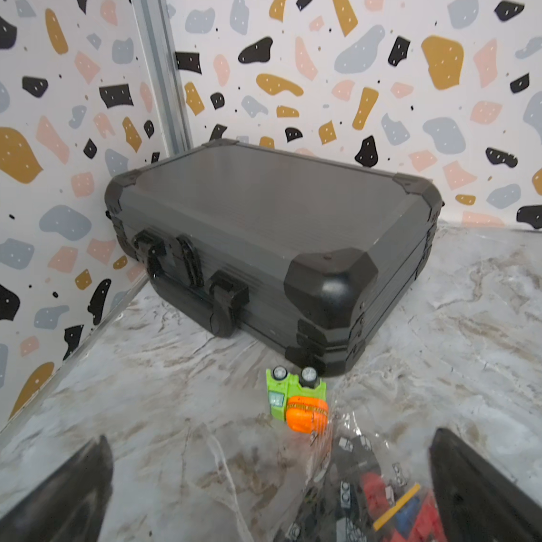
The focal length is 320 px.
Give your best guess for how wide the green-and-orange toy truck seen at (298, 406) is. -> Around 4.1 cm.
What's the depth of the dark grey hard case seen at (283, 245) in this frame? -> Around 25.3 cm.
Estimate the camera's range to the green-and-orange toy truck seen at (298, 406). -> Around 22.6 cm.
